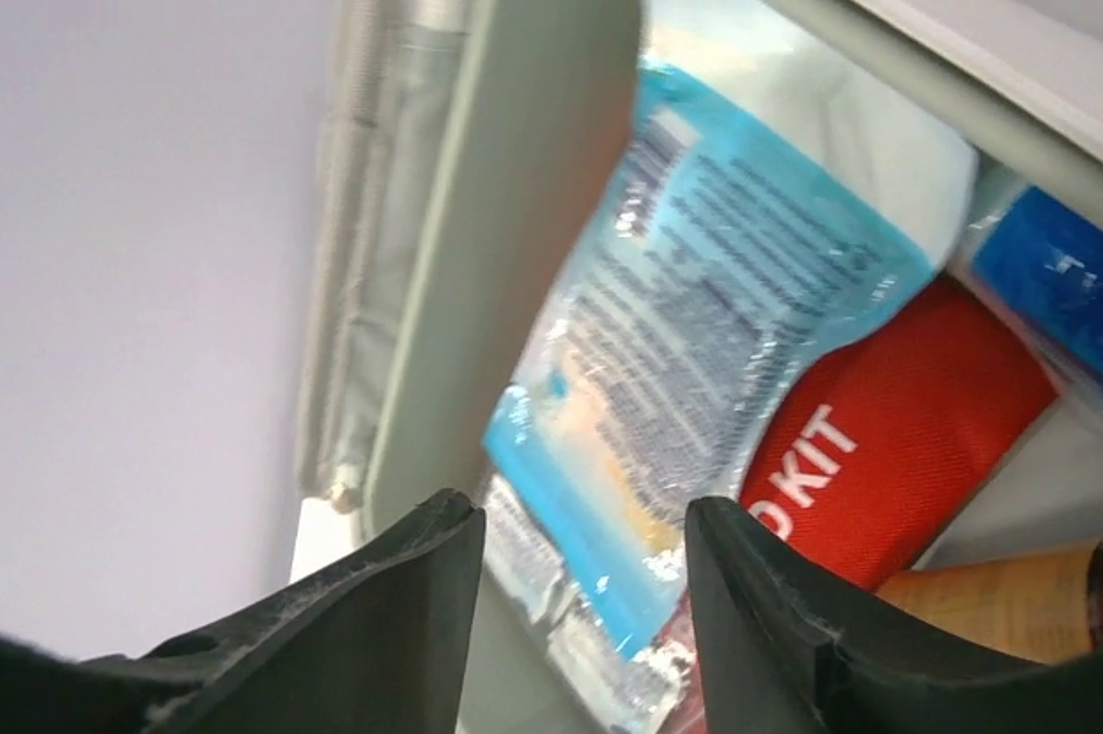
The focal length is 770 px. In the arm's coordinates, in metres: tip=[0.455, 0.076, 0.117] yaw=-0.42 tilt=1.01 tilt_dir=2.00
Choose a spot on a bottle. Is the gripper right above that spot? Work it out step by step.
Bottle: pixel (1040, 607)
Where the gripper would land: (795, 445)
Gap right in the image ~ 0.065 m
Gap up in the image ~ -0.013 m
Image right, in the arm's axes = (cos(yaw), sin(yaw)) = (cos(-0.42), sin(-0.42)) = (0.913, -0.408)
Image up, in the arm's axes = (-sin(yaw), cos(yaw)) = (0.408, 0.913)
Move = gap right * image right + gap up * image up = 0.065 * (0.913, -0.408) + (-0.013) * (0.408, 0.913) = (0.054, -0.038) m
Goal = tip + move = (0.455, 0.076) + (0.054, -0.038) = (0.509, 0.038) m
Distance to move = sqrt(0.054**2 + (-0.038)**2) = 0.066 m
Lined up (within 0.02 m)? 0.066 >= 0.02, so no
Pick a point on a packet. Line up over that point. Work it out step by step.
Packet: pixel (758, 246)
Where the gripper would land: (795, 445)
Gap right in the image ~ 0.000 m
Gap up in the image ~ 0.049 m
Image right, in the arm's axes = (cos(yaw), sin(yaw)) = (cos(-0.42), sin(-0.42)) = (0.913, -0.408)
Image up, in the arm's axes = (-sin(yaw), cos(yaw)) = (0.408, 0.913)
Move = gap right * image right + gap up * image up = 0.000 * (0.913, -0.408) + 0.049 * (0.408, 0.913) = (0.020, 0.045) m
Goal = tip + move = (0.455, 0.076) + (0.020, 0.045) = (0.475, 0.121) m
Distance to move = sqrt(0.020**2 + 0.045**2) = 0.049 m
Lined up already (within 0.02 m)? 0.049 >= 0.02, so no
